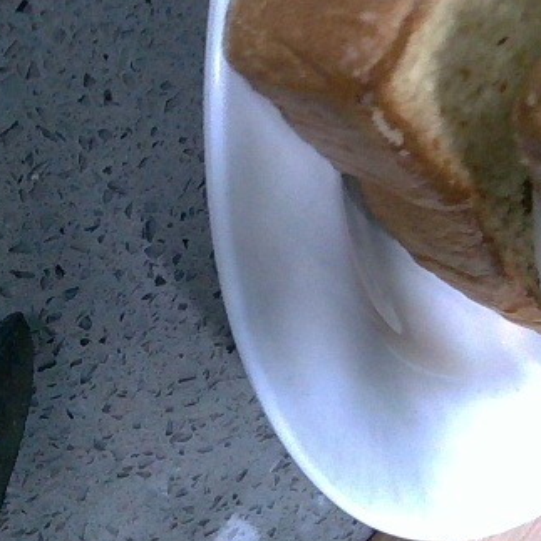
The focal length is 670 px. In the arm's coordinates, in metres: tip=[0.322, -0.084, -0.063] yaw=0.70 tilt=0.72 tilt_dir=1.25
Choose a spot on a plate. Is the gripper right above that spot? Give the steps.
Plate: pixel (441, 421)
Spot straight below the gripper: (312, 343)
Error right in the picture ~ 0.041 m
Error up in the picture ~ -0.026 m
Picture right, in the arm's axes = (cos(yaw), sin(yaw)) = (cos(0.70), sin(0.70)) = (0.765, 0.644)
Picture up, in the arm's axes = (-sin(yaw), cos(yaw)) = (-0.644, 0.765)
Move = error right * picture right + error up * picture up = 0.041 * (0.765, 0.644) + (-0.026) * (-0.644, 0.765) = (0.048, 0.007) m
New position = tip + move = (0.322, -0.084) + (0.048, 0.007) = (0.370, -0.077) m
Distance to move = sqrt(0.048**2 + 0.007**2) = 0.049 m
Lined up (within 0.02 m)? 0.049 >= 0.02, so no
